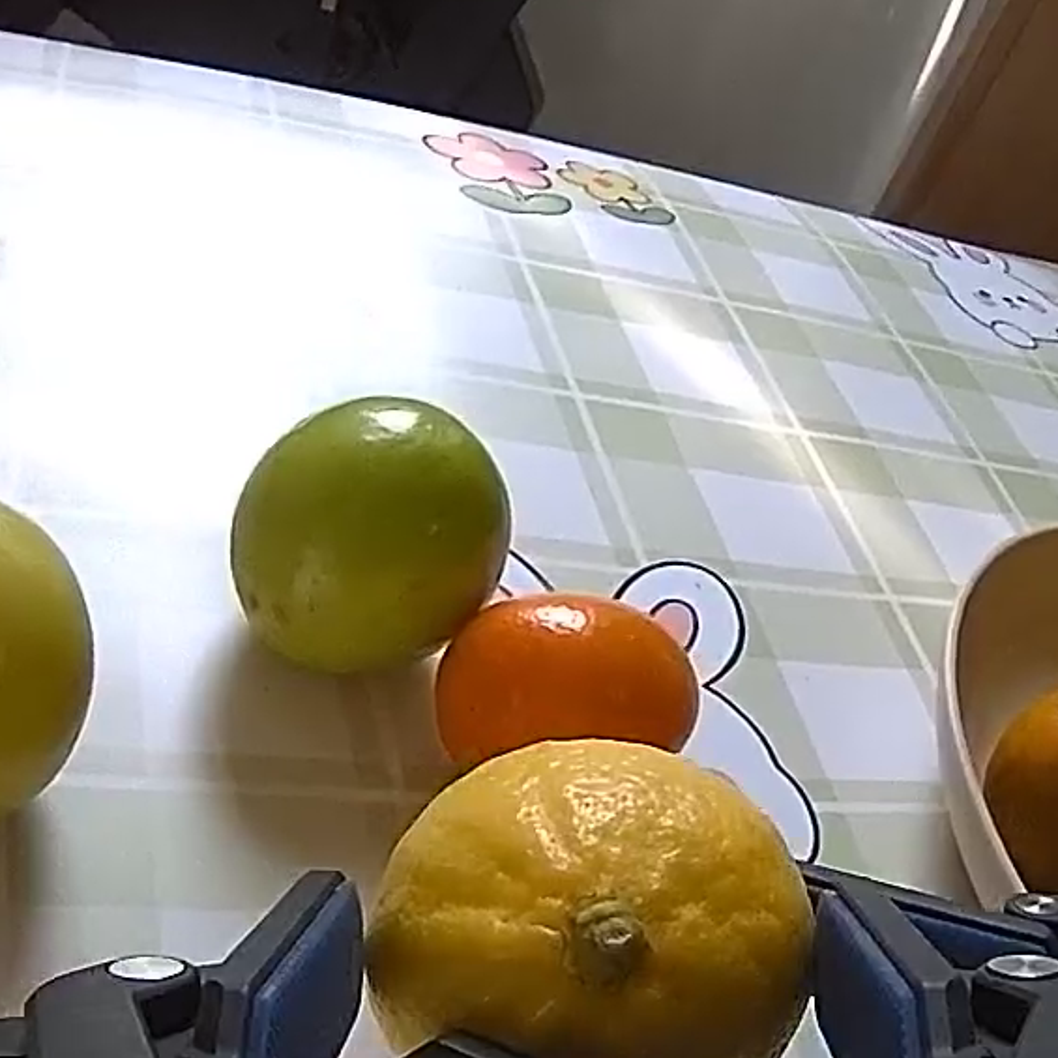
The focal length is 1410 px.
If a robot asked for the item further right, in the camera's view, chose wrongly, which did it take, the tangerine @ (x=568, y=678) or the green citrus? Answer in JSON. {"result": "the green citrus"}
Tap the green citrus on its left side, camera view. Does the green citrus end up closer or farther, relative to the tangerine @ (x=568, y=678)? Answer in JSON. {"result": "closer"}
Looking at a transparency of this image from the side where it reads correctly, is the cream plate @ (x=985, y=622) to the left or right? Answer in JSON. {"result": "right"}
